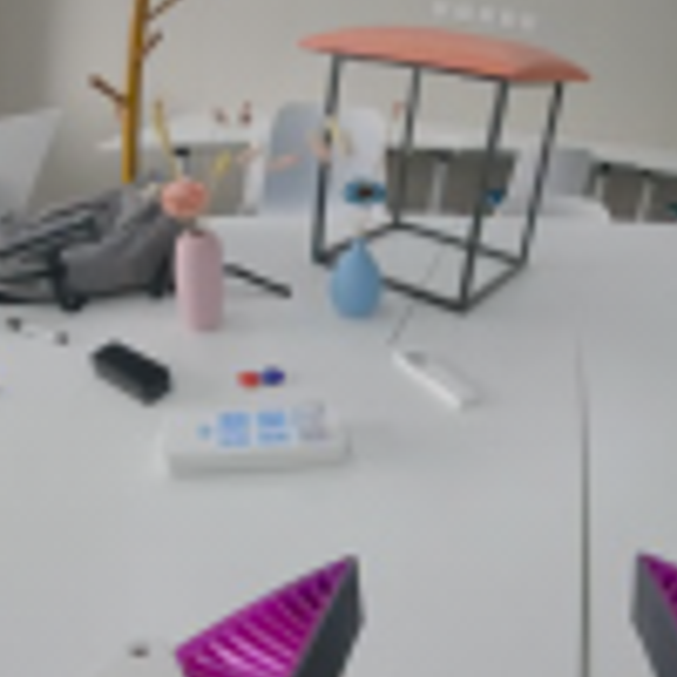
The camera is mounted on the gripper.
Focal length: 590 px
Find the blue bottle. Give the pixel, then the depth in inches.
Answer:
column 355, row 280, 38.3 inches
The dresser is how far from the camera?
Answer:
not visible
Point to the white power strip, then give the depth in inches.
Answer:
column 260, row 436, 26.3 inches
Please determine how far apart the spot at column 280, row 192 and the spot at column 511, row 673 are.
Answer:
71.6 inches
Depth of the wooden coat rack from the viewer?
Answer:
52.5 inches
